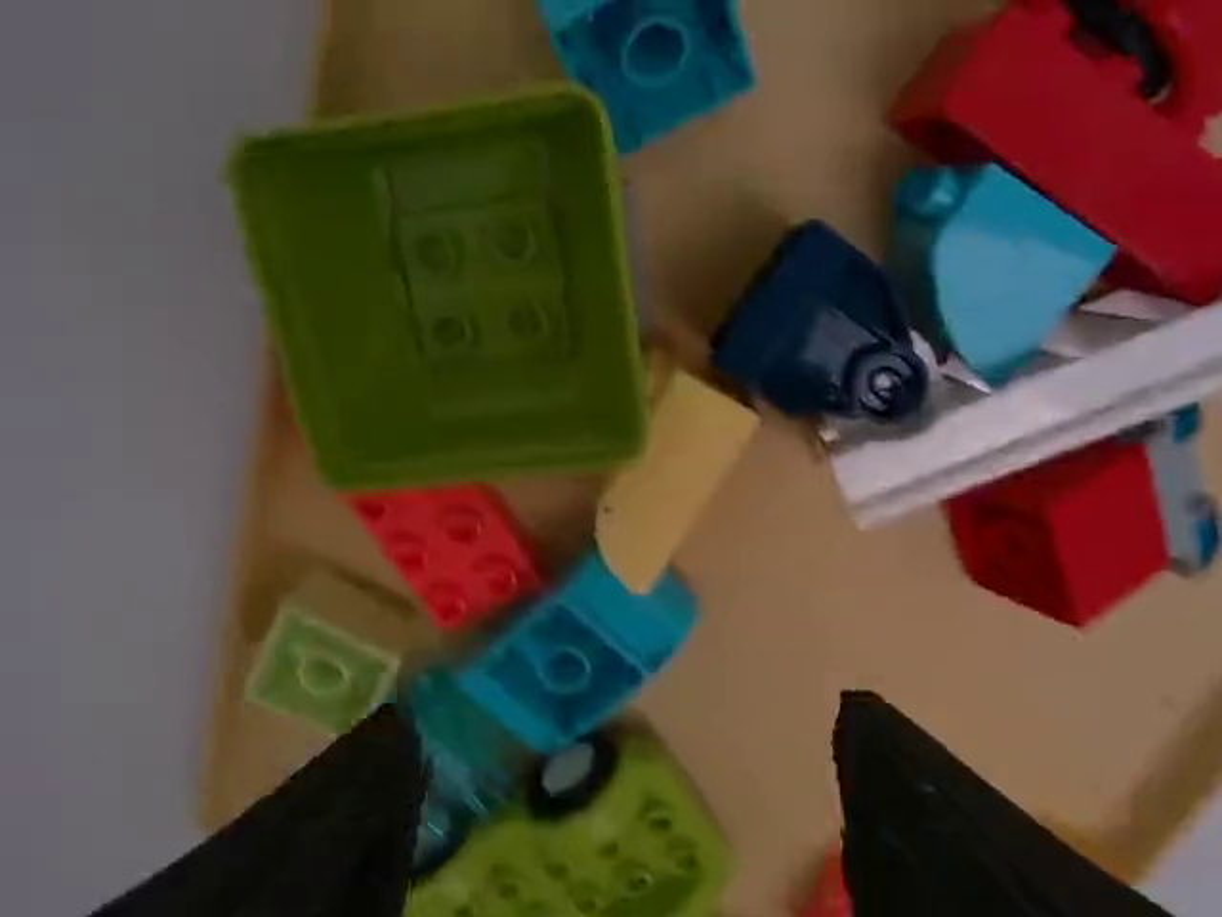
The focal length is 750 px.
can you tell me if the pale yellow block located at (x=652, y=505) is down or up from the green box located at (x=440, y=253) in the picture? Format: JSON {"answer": "down"}
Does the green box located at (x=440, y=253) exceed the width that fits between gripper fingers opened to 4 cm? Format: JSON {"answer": true}
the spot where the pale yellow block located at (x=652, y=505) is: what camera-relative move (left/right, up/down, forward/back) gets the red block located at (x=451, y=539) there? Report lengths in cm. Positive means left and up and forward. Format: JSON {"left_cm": -4.8, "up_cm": 1.0, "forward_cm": -2.7}
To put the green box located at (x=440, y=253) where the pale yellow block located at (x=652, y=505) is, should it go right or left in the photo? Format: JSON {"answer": "right"}
